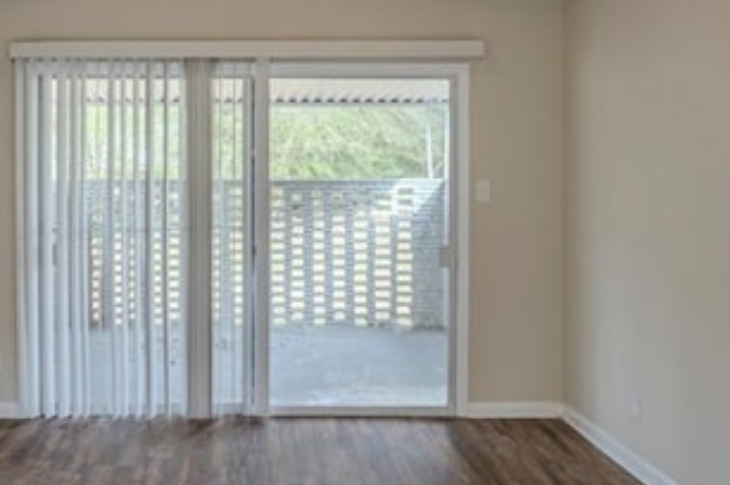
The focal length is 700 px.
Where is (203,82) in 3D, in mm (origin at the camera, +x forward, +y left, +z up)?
(3962, 954, 944)

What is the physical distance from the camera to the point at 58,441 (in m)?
3.63

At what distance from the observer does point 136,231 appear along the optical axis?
394 centimetres

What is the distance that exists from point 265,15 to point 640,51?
1.97 metres

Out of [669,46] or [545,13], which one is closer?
[669,46]

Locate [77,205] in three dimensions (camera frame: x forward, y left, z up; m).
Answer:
(3.87, 1.67, 0.21)

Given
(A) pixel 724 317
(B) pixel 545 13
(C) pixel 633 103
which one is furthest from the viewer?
(B) pixel 545 13

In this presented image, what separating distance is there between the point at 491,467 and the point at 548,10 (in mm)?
2573

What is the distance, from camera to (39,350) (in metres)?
3.90

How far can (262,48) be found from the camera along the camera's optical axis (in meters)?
3.92

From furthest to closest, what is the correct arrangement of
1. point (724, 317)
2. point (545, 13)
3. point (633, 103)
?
point (545, 13) > point (633, 103) > point (724, 317)

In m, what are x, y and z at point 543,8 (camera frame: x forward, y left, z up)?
(4.24, -1.02, 1.39)

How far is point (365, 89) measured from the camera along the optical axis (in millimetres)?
4178

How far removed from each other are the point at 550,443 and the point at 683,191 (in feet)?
5.15

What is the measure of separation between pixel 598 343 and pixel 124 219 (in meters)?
2.69

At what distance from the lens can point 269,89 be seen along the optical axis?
404 centimetres

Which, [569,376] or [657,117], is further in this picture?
[569,376]

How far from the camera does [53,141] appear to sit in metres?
3.82

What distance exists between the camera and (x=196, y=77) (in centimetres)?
395

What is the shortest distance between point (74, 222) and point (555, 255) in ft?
9.26

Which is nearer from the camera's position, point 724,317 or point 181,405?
point 724,317

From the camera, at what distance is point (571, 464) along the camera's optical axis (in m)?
3.75

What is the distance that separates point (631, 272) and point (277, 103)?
2.08 metres
